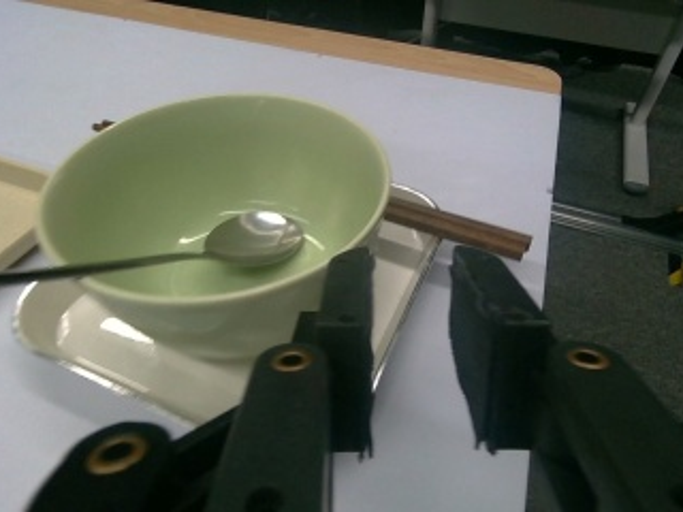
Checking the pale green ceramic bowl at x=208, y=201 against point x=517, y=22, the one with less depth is the pale green ceramic bowl at x=208, y=201.
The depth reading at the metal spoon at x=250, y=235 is 8.2 inches.
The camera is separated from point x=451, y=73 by 16.5 inches.
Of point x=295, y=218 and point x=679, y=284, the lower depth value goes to point x=295, y=218.
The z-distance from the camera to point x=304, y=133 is 8.4 inches.
